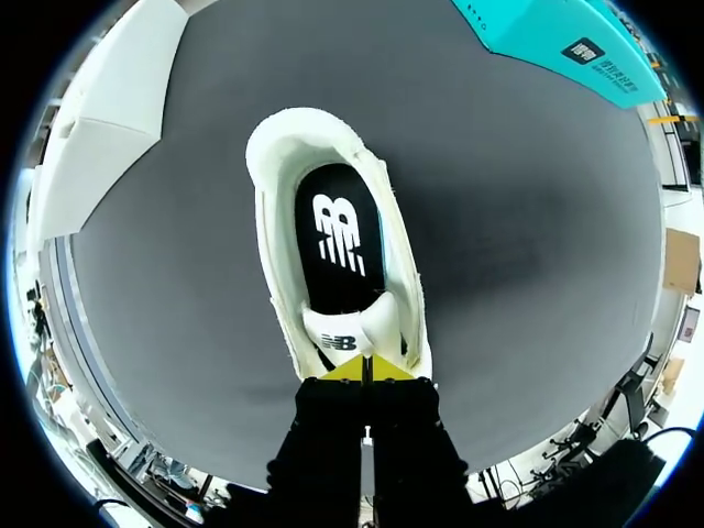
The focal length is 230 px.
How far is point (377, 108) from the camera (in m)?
0.17
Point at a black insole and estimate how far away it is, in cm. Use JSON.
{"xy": [338, 230], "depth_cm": 15.3}
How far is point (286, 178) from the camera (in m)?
0.12
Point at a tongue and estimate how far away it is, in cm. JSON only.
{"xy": [343, 336], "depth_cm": 10.0}
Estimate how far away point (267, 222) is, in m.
0.11
